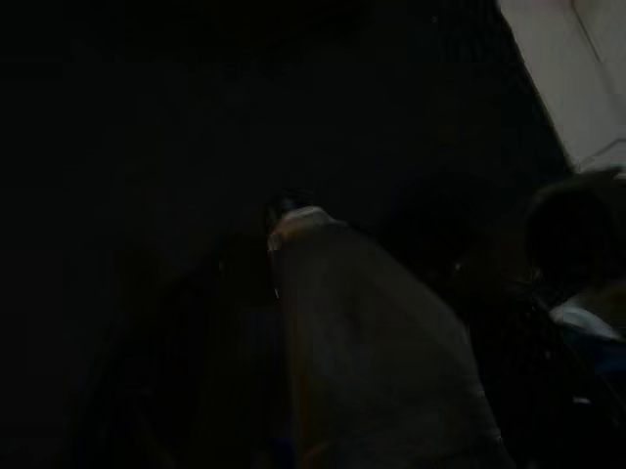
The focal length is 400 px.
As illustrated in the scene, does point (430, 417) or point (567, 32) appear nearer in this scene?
point (430, 417)

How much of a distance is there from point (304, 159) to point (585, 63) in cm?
50.6

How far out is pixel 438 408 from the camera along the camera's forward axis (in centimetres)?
9.1

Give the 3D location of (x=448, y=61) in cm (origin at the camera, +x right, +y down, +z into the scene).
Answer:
(21.1, -27.1, 62.6)

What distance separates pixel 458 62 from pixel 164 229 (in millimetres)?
525

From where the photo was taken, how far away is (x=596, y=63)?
669mm

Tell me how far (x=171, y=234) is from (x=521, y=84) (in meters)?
0.610

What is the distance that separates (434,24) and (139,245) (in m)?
0.566

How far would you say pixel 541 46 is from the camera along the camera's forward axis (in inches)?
25.49

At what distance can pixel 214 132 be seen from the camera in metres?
0.598

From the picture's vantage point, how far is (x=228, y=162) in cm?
60.2

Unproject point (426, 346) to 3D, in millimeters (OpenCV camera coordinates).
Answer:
(30, 31, 107)

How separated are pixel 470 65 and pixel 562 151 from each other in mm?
222

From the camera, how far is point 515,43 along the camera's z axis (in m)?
0.640

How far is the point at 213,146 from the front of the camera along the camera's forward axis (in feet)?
1.967

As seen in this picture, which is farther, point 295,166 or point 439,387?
point 295,166

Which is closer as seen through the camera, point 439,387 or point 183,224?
point 439,387

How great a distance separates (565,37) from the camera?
2.154ft

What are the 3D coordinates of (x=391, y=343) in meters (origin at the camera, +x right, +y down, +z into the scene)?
(0.022, 0.032, 0.116)

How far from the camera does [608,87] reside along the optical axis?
2.214 ft

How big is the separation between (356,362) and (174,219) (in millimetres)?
532
